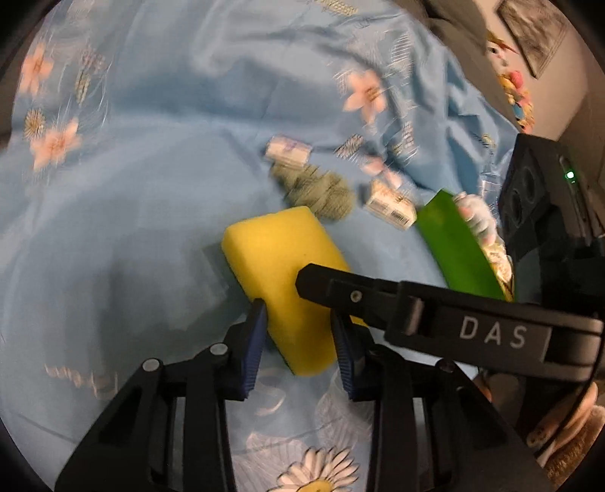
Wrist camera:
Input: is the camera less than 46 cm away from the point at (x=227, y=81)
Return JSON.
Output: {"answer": true}
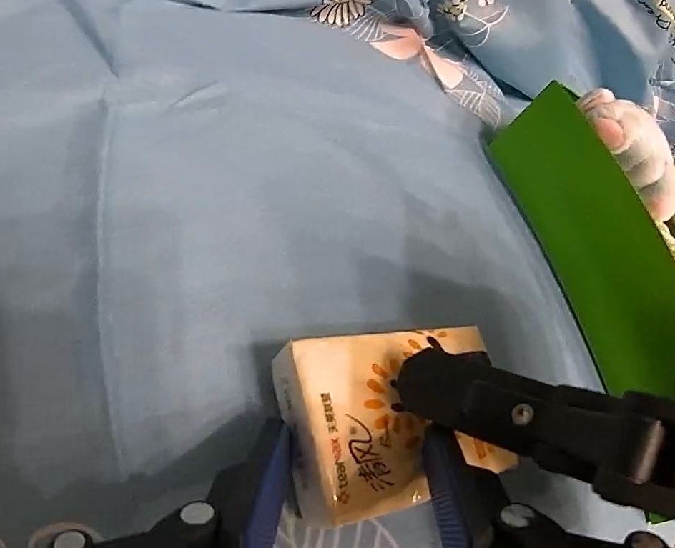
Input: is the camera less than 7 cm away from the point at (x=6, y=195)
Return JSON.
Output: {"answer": false}
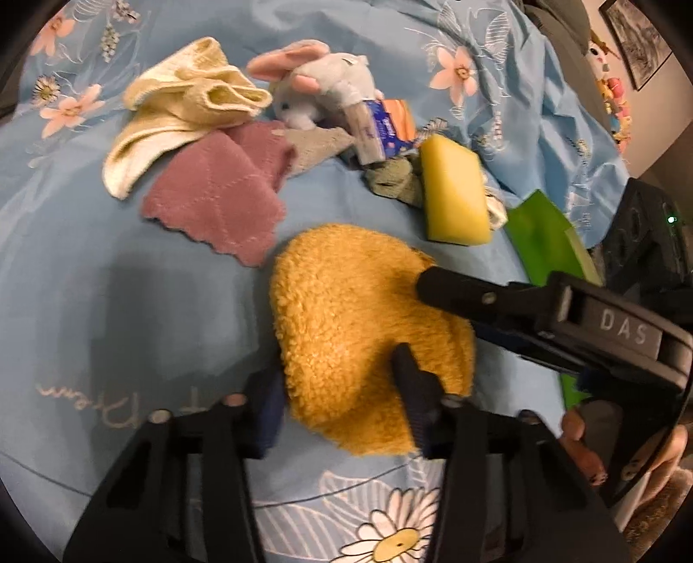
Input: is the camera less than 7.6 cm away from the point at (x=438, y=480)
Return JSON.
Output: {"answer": false}
